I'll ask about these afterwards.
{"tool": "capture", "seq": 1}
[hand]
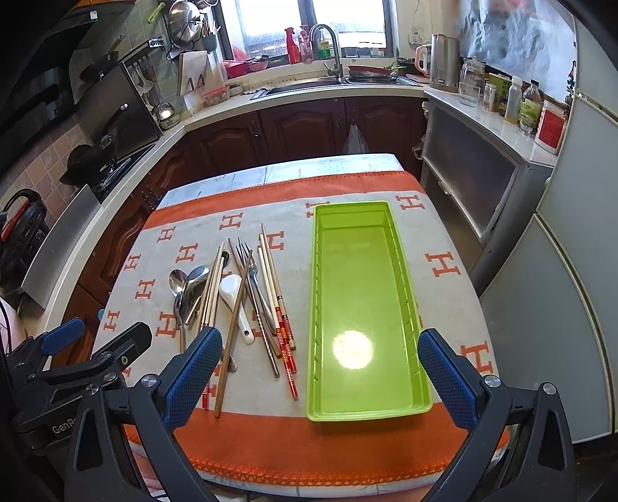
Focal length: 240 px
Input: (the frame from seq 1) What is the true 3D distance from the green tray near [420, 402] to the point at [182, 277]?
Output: roughly 37.8 centimeters
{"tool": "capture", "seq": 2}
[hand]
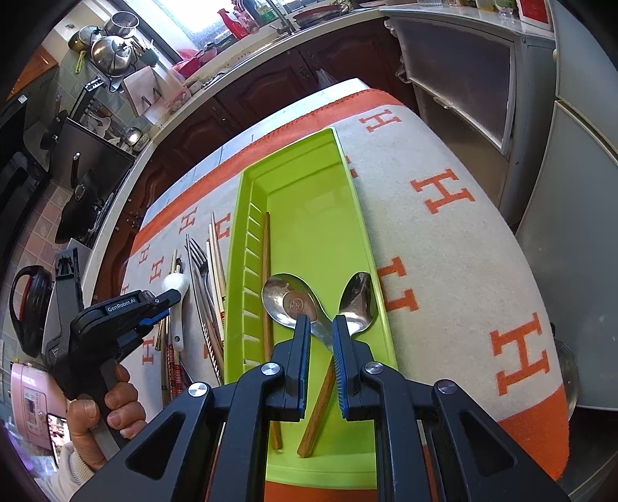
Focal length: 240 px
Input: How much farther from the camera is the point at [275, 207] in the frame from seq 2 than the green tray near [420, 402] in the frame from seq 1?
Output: 7.2 centimeters
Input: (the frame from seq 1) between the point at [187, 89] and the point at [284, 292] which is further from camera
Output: the point at [187, 89]
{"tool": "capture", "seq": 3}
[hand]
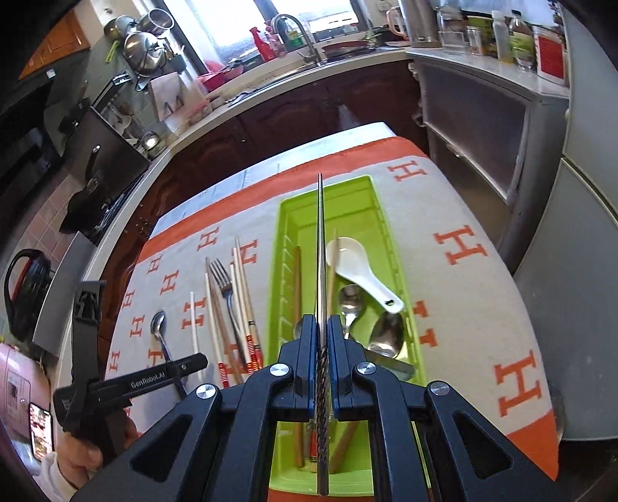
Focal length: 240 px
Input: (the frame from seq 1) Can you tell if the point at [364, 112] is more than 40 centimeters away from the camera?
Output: yes
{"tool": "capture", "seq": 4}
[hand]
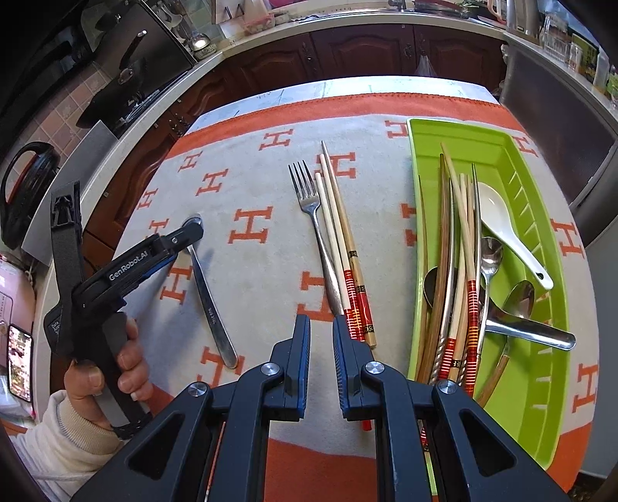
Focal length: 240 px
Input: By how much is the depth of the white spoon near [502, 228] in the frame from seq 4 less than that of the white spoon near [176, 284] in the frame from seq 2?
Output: 11.5 centimeters
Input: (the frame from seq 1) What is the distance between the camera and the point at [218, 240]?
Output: roughly 41.4 centimeters
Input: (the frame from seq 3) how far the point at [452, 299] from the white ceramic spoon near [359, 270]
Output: roughly 9.4 centimeters
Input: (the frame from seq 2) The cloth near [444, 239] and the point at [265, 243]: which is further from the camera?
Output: the point at [265, 243]
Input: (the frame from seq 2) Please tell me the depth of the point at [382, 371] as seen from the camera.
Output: roughly 7.6 centimeters
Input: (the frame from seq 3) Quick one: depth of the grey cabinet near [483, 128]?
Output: roughly 44.4 centimeters
